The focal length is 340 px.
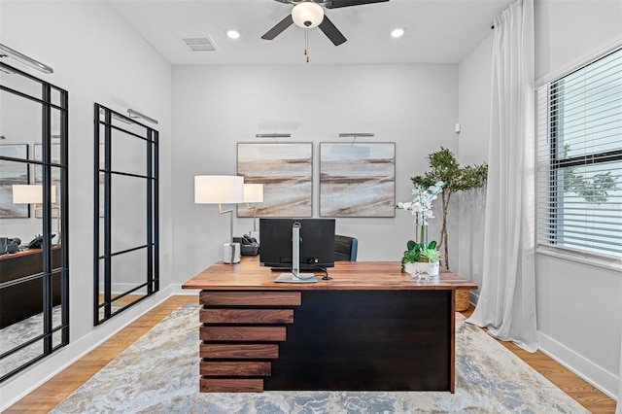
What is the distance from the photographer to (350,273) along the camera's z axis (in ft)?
7.87

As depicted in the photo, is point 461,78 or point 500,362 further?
point 461,78

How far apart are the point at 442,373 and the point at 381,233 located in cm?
240

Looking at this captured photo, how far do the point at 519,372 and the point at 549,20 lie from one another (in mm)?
2759

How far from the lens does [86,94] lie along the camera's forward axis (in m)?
2.84

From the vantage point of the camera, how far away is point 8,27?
7.03 feet

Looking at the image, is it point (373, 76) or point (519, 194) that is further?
point (373, 76)

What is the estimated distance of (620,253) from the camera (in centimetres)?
216

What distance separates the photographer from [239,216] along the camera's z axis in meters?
4.51

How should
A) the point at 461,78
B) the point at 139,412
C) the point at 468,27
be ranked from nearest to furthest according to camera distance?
the point at 139,412
the point at 468,27
the point at 461,78

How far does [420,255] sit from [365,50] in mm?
2785

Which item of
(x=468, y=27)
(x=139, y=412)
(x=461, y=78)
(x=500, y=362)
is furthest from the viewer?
(x=461, y=78)

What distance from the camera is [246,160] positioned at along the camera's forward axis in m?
4.45

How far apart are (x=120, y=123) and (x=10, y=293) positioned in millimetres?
1834

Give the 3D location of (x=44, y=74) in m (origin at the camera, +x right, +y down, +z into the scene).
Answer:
(-1.89, -0.94, 2.38)

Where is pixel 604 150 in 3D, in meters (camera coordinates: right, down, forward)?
(2.00, -0.39, 2.29)

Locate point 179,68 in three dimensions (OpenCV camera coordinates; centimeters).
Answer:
(-176, -185, 449)

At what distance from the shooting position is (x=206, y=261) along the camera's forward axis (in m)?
4.54

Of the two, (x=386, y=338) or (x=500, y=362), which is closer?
(x=386, y=338)

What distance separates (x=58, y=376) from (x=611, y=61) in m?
4.40

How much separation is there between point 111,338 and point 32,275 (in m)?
1.09

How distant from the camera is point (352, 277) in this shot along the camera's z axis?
2277 millimetres

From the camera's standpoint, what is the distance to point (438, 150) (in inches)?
175
